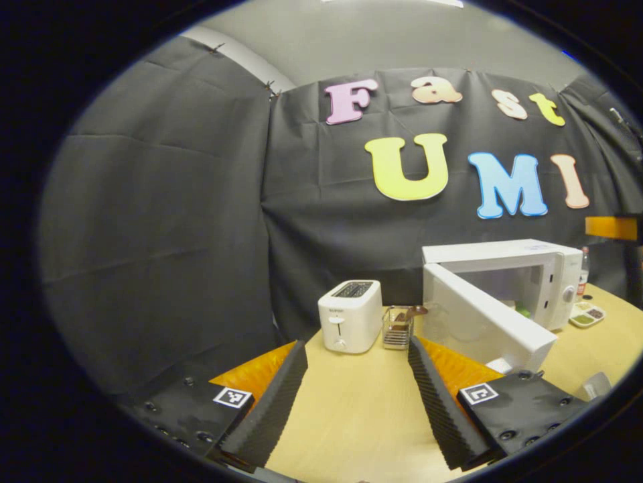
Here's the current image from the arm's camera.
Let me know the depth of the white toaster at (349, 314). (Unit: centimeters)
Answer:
48.4 cm
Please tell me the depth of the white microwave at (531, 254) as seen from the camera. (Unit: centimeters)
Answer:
32.1 cm
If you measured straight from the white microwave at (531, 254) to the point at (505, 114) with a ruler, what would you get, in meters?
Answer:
0.896 m
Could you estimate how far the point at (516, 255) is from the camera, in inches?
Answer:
13.7 in
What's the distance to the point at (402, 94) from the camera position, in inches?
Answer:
31.4 in
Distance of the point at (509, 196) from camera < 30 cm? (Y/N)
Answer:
N
